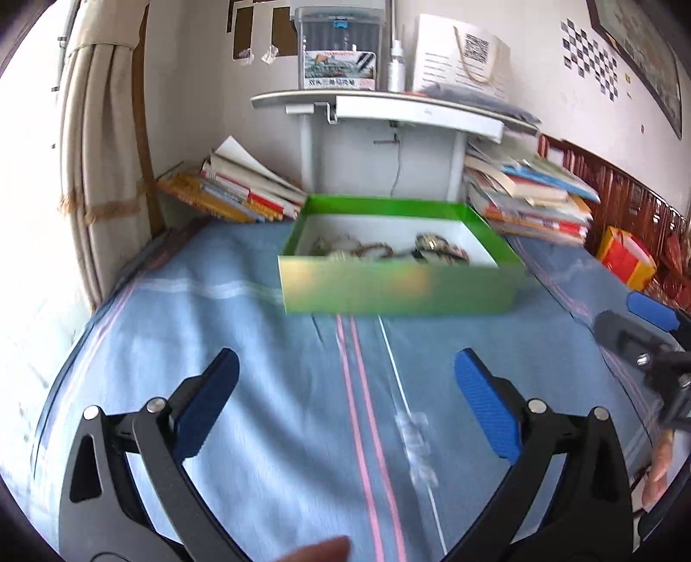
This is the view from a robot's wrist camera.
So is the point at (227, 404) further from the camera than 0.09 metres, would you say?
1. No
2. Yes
2
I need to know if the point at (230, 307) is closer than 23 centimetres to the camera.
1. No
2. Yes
1
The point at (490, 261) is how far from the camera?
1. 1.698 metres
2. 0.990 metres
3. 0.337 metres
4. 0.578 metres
3
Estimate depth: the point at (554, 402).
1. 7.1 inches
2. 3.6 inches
1
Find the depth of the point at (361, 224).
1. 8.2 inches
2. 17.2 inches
2
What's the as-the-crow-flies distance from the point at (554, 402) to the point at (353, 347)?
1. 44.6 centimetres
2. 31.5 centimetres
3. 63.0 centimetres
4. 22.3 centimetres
4
